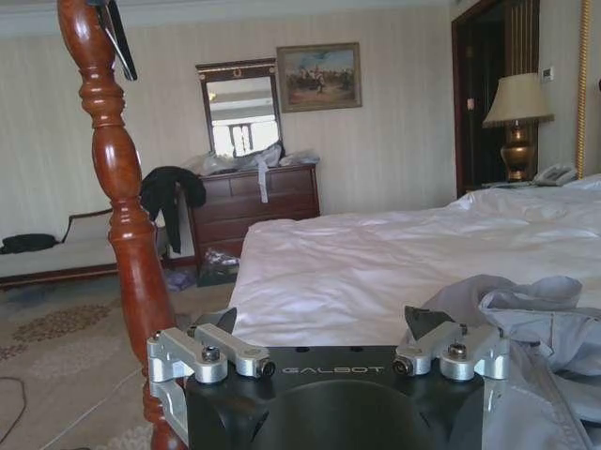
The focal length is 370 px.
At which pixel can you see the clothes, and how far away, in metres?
[527, 319], 0.424 metres

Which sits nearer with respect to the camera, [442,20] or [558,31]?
[558,31]

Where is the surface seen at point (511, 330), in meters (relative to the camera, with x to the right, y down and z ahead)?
(0.240, 0.116, 0.421)

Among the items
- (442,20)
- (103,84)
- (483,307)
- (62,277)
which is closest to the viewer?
(483,307)

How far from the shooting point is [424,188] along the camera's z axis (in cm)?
397.9

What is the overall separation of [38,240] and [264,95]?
2.54m

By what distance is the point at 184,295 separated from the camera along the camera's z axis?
2.86 m

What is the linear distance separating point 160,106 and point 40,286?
2066 millimetres

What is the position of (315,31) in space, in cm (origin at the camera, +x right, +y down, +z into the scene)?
(12.7, -193.9, 358.4)

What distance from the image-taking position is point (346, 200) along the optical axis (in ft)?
12.80

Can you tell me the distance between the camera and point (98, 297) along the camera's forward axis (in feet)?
9.93

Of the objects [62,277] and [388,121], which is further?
[388,121]

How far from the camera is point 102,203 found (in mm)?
3615

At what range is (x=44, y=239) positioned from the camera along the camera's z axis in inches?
136.73

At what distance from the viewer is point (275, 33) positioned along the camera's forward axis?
3.55 m

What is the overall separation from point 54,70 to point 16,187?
1169 mm

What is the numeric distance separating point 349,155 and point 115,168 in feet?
10.92

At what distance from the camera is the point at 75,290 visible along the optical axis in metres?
3.29
